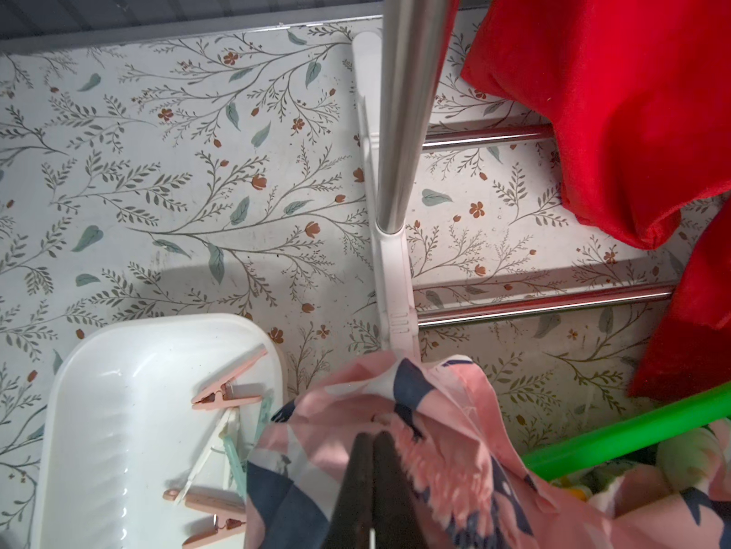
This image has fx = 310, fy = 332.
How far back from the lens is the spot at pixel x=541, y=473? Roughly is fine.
0.17 m.
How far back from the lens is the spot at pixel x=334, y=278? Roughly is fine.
0.30 m.
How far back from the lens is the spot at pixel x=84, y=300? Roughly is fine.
0.29 m.
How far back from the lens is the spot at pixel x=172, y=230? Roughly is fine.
0.31 m.
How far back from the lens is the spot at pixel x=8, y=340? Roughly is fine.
0.29 m.
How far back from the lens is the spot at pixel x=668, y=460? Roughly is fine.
0.20 m.
